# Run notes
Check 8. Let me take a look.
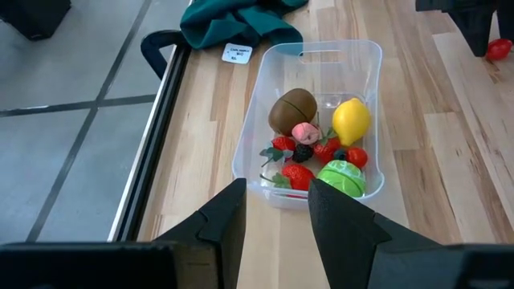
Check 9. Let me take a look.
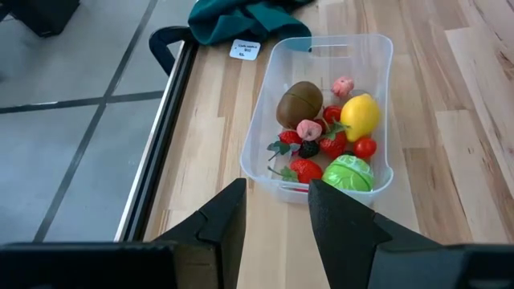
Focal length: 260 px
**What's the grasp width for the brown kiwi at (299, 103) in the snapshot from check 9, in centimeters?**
6.3 cm

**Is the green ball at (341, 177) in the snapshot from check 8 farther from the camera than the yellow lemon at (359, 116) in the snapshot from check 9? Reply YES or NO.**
NO

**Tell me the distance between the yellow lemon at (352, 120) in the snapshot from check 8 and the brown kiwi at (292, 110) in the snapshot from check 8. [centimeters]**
6.9 cm

